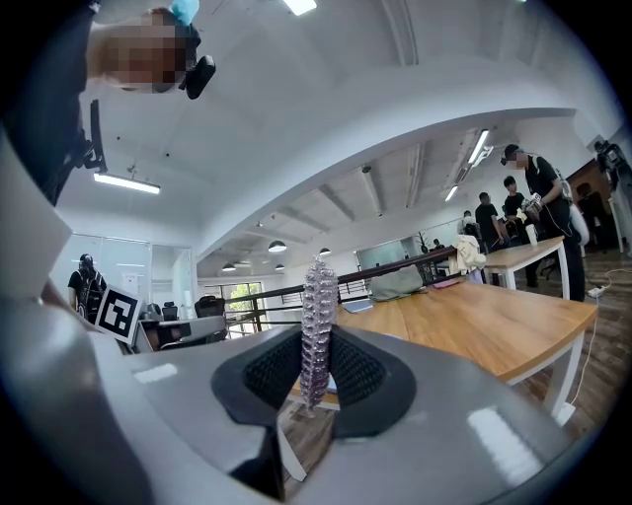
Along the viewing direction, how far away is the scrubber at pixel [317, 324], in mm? 95 millimetres
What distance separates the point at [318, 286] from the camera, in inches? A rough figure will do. 4 inches
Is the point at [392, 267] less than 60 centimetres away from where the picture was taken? No
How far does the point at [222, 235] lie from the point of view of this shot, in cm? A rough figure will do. 249 centimetres
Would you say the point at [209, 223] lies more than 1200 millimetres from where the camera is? Yes
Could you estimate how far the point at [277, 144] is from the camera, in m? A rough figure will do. 2.00 metres
